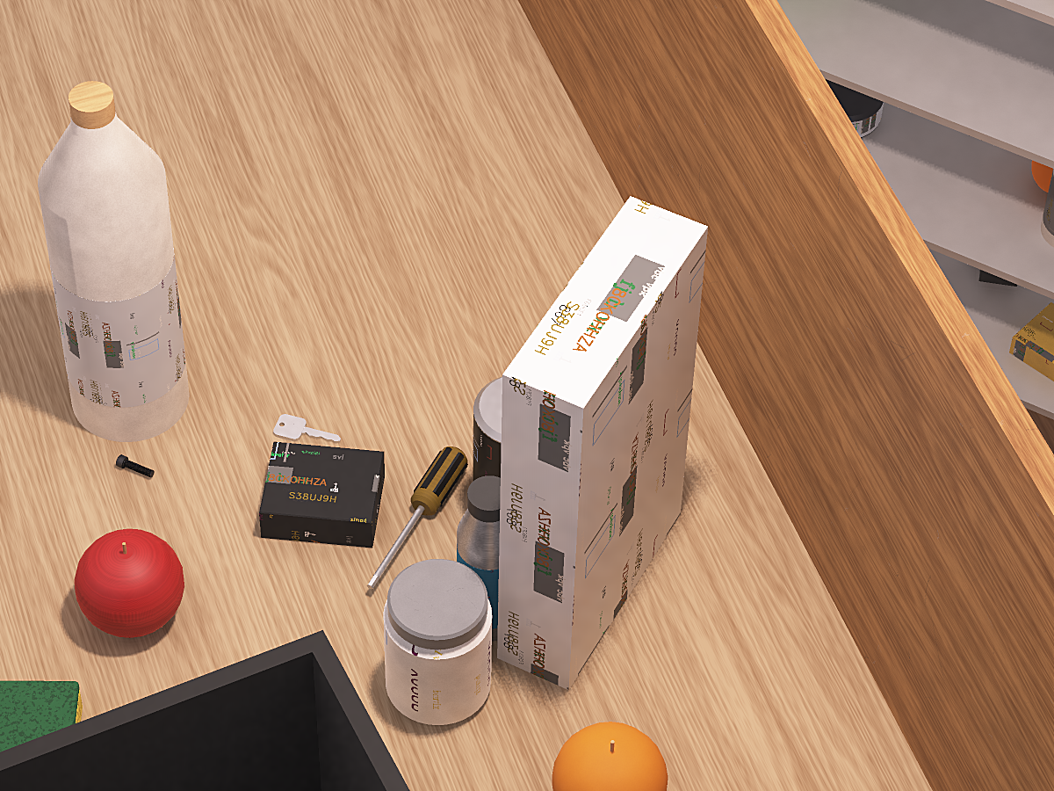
Measured from the camera, the bottle @ <113, 272> is 2.01 metres away.
The distance of the jar @ <437, 642> from the bottle @ <113, 272> is about 0.35 metres.
From the lens, the jar @ <437, 642> is about 1.91 metres away.
Given the box @ <596, 439> and the surface at <436, 244>, the farther one from the lens is the surface at <436, 244>.
